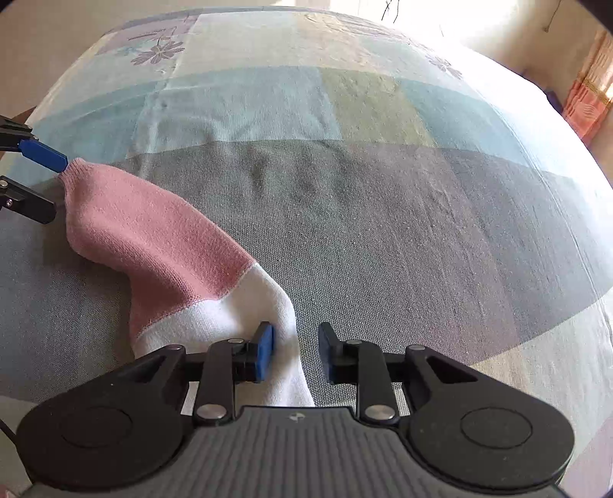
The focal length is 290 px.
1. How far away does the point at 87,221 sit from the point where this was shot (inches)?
6.0
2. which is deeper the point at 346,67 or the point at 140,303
point at 346,67
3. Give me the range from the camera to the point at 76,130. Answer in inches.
10.2
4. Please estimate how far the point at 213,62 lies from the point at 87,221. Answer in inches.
13.3
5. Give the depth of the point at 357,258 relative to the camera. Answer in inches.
8.6
